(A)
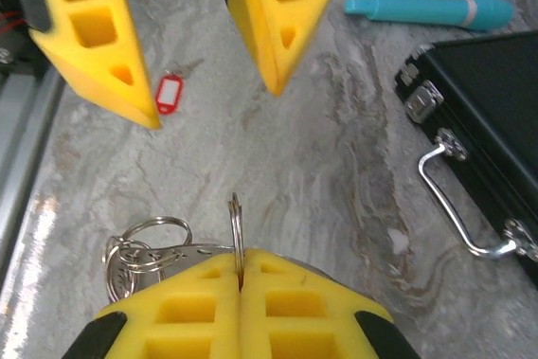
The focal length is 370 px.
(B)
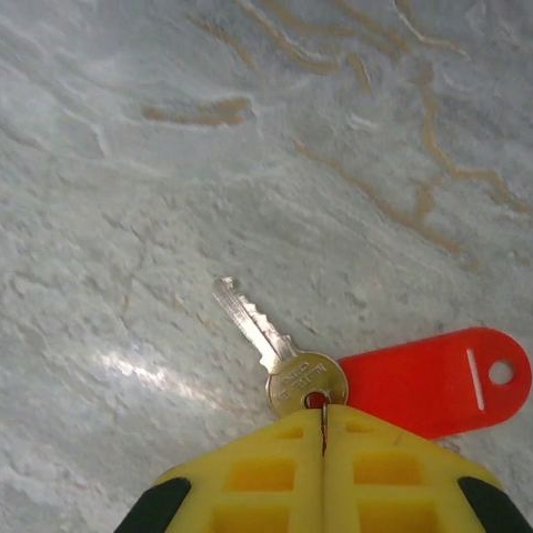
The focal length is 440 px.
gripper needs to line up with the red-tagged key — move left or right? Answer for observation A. left
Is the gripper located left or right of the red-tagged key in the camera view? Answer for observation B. left
